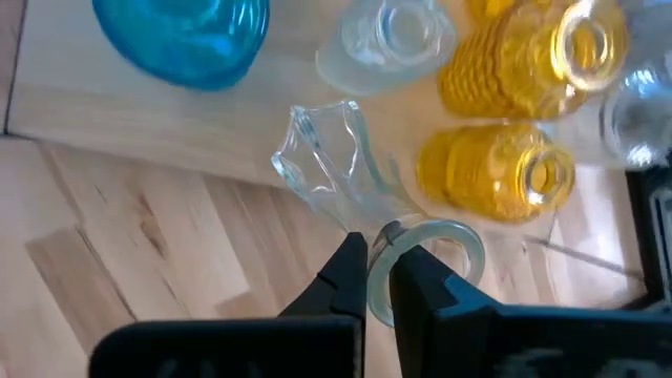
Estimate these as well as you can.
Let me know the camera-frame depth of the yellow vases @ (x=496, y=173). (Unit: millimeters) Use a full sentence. The range from the camera to the yellow vases @ (x=496, y=173) is 192 millimeters.
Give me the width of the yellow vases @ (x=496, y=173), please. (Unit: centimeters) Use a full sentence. The yellow vases @ (x=496, y=173) measures 5.7 centimeters across.
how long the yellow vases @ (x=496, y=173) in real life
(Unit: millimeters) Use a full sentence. In real life, the yellow vases @ (x=496, y=173) is about 102 millimeters long.
